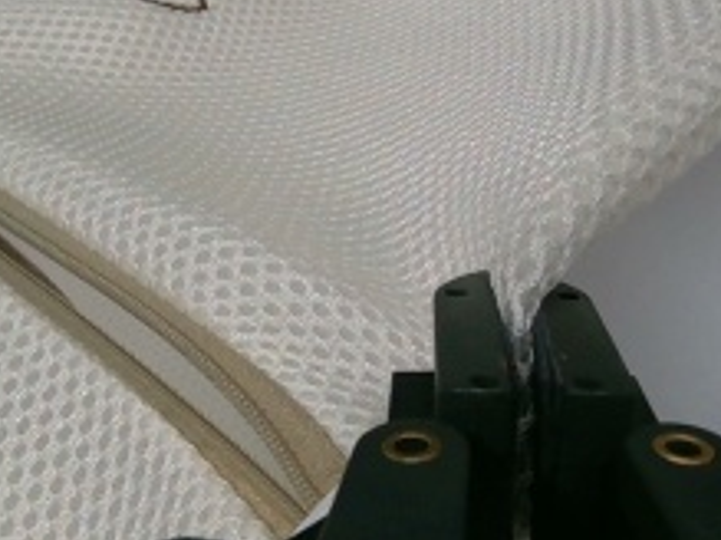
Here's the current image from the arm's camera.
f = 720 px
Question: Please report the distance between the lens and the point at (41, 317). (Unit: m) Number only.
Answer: 0.154

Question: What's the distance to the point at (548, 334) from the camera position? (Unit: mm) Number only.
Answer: 87

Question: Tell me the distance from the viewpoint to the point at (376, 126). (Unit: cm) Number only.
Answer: 19.8

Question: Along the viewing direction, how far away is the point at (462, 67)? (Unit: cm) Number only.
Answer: 20.3

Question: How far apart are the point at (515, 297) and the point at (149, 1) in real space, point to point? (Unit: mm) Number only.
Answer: 187

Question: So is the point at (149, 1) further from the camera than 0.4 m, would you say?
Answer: no

